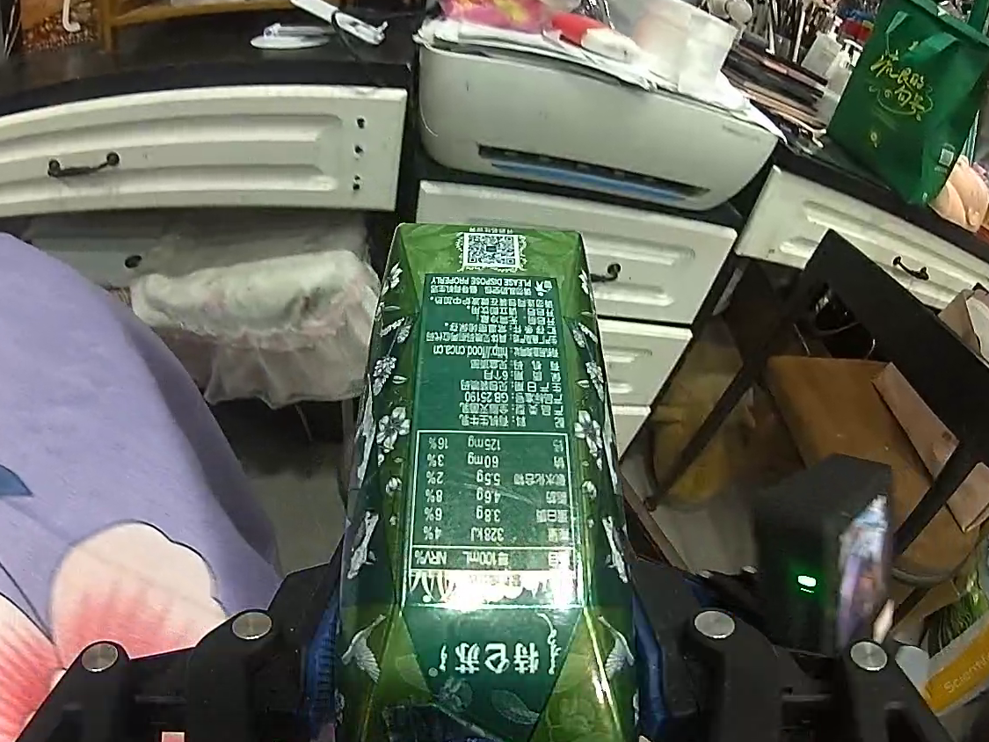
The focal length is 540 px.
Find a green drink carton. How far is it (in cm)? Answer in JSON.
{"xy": [488, 515], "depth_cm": 8.0}
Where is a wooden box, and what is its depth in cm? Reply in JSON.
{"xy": [878, 411], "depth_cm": 70.4}
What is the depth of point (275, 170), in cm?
53.9
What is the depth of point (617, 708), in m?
0.07
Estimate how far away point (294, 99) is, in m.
0.48
